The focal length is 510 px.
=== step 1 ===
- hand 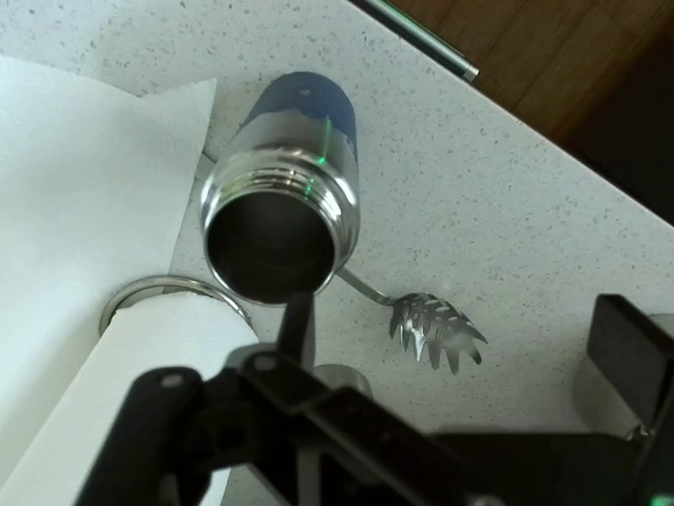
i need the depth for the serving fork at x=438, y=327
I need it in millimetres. 437 millimeters
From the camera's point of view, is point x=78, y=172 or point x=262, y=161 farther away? point x=78, y=172
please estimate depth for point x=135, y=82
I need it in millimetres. 371 millimeters
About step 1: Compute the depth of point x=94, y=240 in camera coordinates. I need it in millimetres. 414 millimeters
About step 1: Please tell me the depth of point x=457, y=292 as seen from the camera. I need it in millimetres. 453 millimeters
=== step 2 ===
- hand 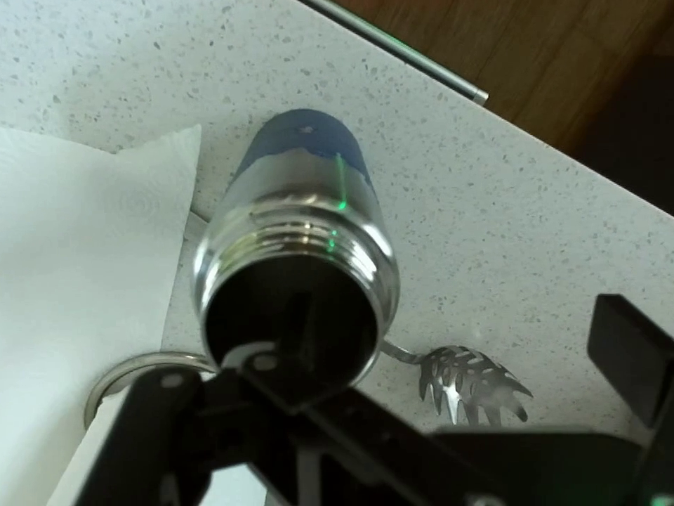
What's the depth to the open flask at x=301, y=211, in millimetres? 167 millimeters
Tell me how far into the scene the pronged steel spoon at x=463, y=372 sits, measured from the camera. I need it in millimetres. 377 millimeters
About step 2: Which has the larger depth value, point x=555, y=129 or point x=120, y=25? point x=555, y=129
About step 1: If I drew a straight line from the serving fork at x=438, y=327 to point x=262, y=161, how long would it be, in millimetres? 271 millimeters
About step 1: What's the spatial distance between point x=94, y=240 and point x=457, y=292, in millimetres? 303 millimeters
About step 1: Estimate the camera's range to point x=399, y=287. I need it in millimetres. 450 millimeters
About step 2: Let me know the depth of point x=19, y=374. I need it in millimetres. 350 millimeters
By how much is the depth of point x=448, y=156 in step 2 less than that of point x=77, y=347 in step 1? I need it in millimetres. 101 millimeters
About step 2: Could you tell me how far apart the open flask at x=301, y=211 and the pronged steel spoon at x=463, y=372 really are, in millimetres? 256 millimeters
